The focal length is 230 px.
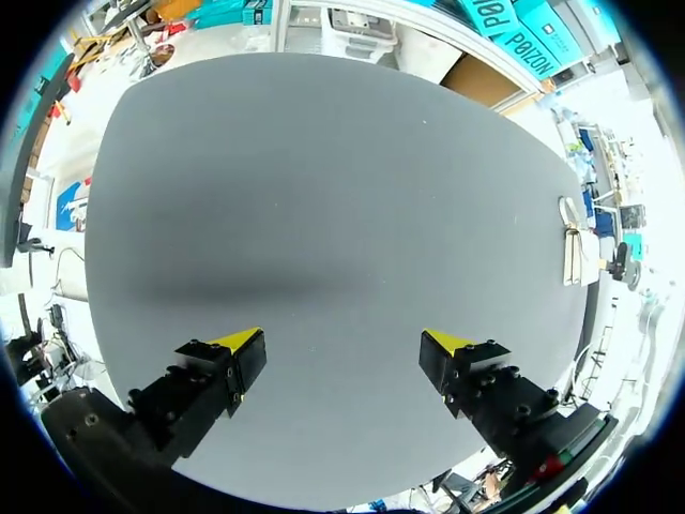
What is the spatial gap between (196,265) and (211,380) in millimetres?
151

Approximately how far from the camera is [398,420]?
0.23 meters

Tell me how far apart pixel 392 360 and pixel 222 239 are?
0.21 metres

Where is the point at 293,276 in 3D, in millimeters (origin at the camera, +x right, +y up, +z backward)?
(-43, -19, -198)

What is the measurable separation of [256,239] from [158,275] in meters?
0.11

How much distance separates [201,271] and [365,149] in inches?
7.85

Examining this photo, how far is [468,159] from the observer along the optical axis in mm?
254

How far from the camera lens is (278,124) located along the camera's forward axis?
19.4 cm

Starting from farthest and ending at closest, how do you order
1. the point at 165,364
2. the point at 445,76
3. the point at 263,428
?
1. the point at 445,76
2. the point at 263,428
3. the point at 165,364

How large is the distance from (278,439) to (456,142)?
432mm

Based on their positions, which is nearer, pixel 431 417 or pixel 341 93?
pixel 341 93

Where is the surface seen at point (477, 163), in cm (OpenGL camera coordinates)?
(19.1, 13.0, -25.9)

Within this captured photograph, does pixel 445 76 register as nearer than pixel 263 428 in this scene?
No

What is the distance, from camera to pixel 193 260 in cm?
17.4

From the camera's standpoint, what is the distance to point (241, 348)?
8.5cm

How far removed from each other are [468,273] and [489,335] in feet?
0.36

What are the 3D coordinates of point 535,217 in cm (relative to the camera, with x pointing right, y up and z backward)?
(35.7, 6.9, -30.0)

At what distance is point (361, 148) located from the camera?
21.5cm

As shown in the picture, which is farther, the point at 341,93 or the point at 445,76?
the point at 445,76

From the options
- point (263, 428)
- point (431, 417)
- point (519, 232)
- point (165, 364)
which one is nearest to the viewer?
point (165, 364)

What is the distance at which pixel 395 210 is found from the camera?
22.3 centimetres

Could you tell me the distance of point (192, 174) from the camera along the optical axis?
0.567 ft

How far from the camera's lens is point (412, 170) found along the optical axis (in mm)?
230
